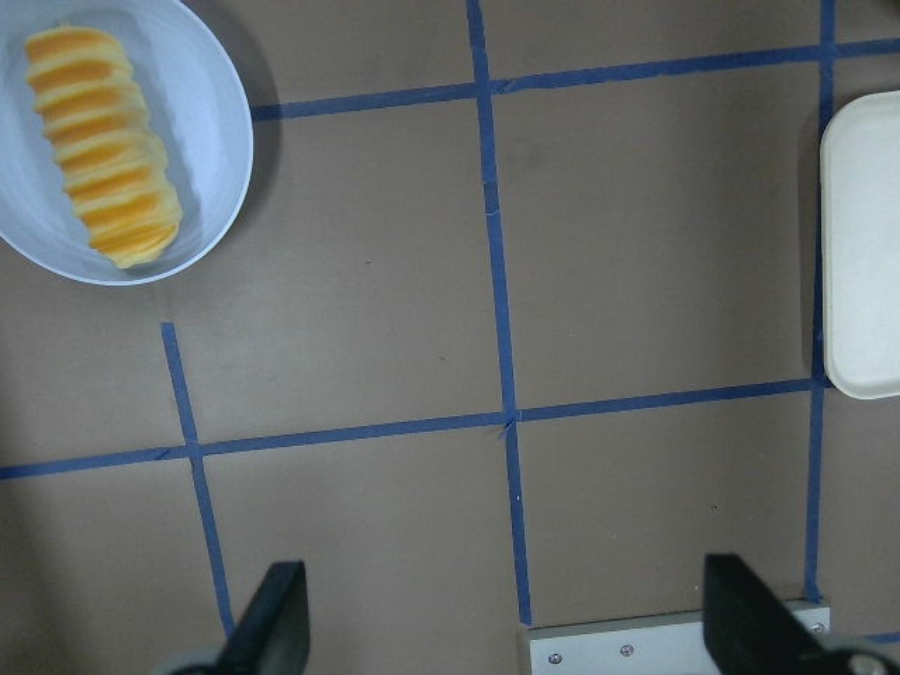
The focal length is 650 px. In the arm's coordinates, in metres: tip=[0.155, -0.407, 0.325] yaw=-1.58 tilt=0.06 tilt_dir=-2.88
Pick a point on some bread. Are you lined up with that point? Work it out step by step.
Bread: at (110, 158)
Going straight down, the gripper lands at: (462, 338)
Gap right in the image ≈ -0.221 m
Gap up in the image ≈ 0.132 m
Image right, in the arm's axes = (cos(yaw), sin(yaw)) = (cos(-1.58), sin(-1.58)) = (-0.009, -1.000)
Image up, in the arm's axes = (-sin(yaw), cos(yaw)) = (1.000, -0.009)
Move = gap right × image right + gap up × image up = -0.221 × (-0.009, -1.000) + 0.132 × (1.000, -0.009) = (0.134, 0.220) m
Target = tip + move = (0.155, -0.407) + (0.134, 0.220) = (0.289, -0.187) m
Distance to move = √(0.134² + 0.220²) = 0.258 m
Lined up (within 0.02 m)? 0.258 ≥ 0.02, so no
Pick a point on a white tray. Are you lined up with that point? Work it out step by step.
White tray: at (861, 144)
Going straight down, the gripper lands at: (462, 338)
Gap right in the image ≈ 0.283 m
Gap up in the image ≈ 0.134 m
Image right, in the arm's axes = (cos(yaw), sin(yaw)) = (cos(-1.58), sin(-1.58)) = (-0.009, -1.000)
Image up, in the arm's axes = (-sin(yaw), cos(yaw)) = (1.000, -0.009)
Move = gap right × image right + gap up × image up = 0.283 × (-0.009, -1.000) + 0.134 × (1.000, -0.009) = (0.131, -0.284) m
Target = tip + move = (0.155, -0.407) + (0.131, -0.284) = (0.286, -0.691) m
Distance to move = √(0.131² + (-0.284)²) = 0.313 m
Lined up (within 0.02 m)? 0.313 ≥ 0.02, so no
